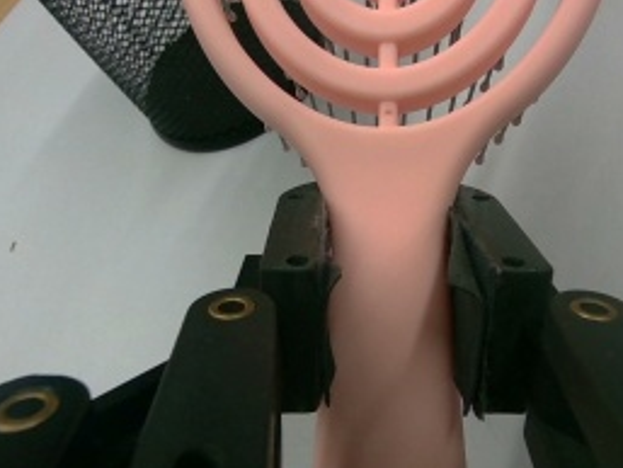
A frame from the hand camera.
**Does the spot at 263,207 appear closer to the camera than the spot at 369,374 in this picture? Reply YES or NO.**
NO.

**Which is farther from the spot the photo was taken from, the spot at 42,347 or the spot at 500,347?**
spot at 42,347

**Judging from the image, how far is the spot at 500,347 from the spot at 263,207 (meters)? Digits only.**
0.132

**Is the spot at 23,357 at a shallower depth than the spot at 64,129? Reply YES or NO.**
YES.

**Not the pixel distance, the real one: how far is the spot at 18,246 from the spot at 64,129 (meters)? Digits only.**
0.064

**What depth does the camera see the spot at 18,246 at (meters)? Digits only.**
0.235

